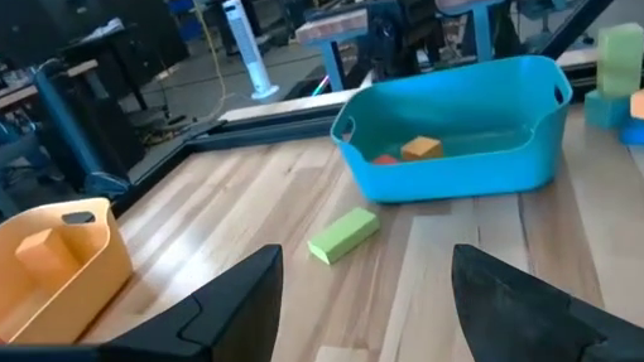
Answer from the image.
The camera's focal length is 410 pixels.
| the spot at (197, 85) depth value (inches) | 189.0 |
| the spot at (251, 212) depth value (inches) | 18.5 |
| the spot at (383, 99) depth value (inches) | 18.6 |
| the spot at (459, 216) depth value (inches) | 13.9 |
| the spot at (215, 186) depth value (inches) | 22.1 |
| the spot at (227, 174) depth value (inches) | 23.0 |
